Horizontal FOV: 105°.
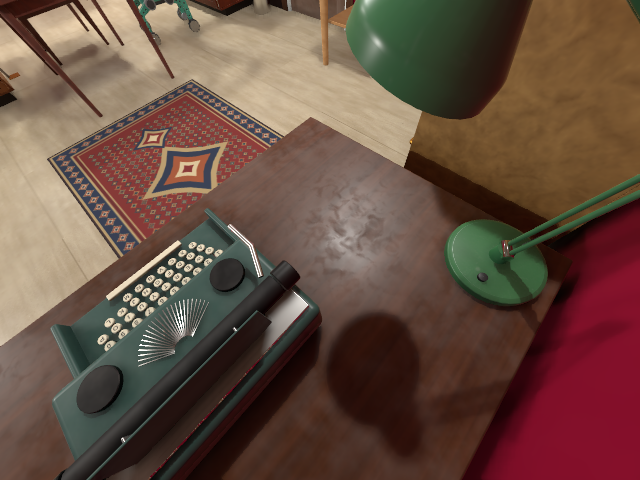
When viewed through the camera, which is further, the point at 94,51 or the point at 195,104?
the point at 94,51

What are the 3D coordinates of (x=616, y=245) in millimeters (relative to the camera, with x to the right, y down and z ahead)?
(504, 9, 415)

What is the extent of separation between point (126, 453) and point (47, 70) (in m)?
3.938

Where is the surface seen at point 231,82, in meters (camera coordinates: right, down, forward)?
(-0.789, -1.404, 2.175)

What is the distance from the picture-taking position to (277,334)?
12.61 inches

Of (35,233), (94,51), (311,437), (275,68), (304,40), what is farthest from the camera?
(94,51)

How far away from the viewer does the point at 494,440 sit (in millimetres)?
354

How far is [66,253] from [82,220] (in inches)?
9.04

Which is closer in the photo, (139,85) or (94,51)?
(139,85)

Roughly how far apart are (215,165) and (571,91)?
1.741 metres

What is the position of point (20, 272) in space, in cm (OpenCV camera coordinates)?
(-170.1, 18.5, 138.7)

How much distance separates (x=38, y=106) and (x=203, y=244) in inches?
121.50

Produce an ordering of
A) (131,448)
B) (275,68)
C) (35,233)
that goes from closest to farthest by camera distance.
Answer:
(131,448) < (35,233) < (275,68)

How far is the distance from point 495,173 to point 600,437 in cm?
50.7

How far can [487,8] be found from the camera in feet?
0.461

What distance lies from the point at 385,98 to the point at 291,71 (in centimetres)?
91.2

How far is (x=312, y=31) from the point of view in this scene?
2.535m

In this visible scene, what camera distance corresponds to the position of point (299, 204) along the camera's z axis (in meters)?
0.550

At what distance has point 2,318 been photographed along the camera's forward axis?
1.264 metres

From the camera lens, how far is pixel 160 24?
284.2 centimetres

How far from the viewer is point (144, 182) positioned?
1.655 meters

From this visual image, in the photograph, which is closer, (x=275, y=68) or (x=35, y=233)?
(x=35, y=233)

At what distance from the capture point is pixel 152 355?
32.4 centimetres
